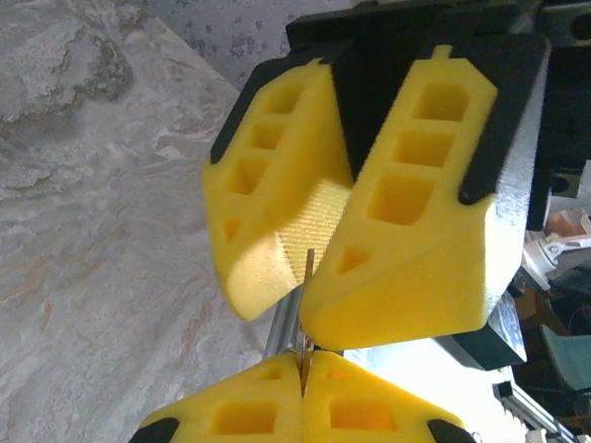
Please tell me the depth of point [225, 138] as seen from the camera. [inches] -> Around 4.2 inches.
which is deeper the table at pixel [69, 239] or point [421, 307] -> The table at pixel [69, 239].
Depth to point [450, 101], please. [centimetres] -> Around 8.3 centimetres.
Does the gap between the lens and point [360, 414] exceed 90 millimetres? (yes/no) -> No.
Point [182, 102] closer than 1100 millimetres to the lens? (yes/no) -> Yes.
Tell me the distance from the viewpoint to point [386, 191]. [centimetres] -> Around 7.8 centimetres.
